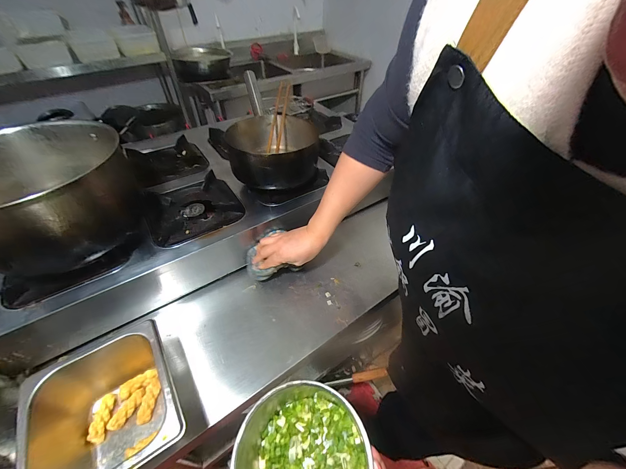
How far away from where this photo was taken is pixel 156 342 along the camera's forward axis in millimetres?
375

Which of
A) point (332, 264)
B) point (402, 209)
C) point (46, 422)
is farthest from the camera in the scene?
point (332, 264)

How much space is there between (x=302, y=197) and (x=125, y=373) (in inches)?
17.90

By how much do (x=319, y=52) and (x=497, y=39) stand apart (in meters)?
2.584

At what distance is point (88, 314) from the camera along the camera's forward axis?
18.38 inches

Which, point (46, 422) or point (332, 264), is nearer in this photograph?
point (46, 422)

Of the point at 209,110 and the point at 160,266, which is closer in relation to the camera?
the point at 160,266

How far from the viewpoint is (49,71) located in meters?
1.254

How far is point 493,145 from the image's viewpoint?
0.173 m

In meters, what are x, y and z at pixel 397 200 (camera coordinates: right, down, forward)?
(0.088, -0.035, 0.274)

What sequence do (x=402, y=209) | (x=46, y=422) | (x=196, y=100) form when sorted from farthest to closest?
(x=196, y=100) > (x=46, y=422) > (x=402, y=209)

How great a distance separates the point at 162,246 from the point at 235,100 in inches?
55.23

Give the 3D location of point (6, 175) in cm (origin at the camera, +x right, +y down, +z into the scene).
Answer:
(-52.9, -10.3, 45.6)

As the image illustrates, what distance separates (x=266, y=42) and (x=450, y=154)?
101.30 inches

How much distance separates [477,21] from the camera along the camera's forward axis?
172mm

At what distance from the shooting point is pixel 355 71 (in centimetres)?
197.1

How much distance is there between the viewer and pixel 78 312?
1.494 feet

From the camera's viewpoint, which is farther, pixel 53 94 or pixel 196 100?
pixel 196 100

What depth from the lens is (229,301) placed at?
1.779 ft

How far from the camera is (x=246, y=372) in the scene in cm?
44.9

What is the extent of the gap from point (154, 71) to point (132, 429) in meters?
1.806

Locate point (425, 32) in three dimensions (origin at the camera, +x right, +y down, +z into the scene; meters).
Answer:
(0.087, -0.157, 0.206)

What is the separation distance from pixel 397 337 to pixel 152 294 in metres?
0.964
